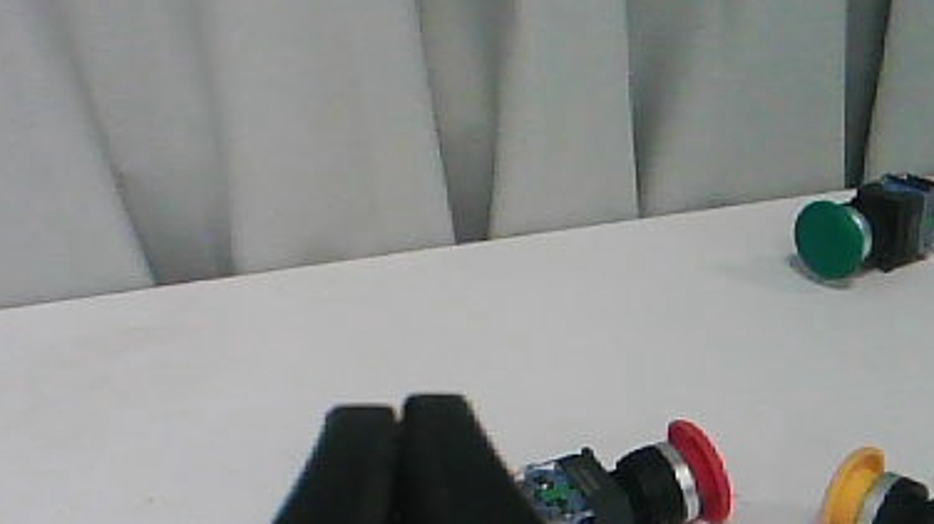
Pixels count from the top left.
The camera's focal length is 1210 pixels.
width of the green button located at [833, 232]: 3.4 cm
